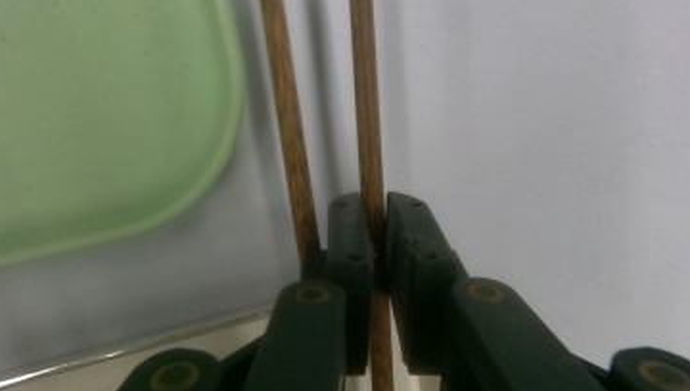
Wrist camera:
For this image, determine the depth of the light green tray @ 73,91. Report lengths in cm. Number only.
9.2

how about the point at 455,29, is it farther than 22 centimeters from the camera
no

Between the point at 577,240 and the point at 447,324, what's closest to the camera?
point at 447,324

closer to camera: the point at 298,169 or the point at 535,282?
point at 298,169

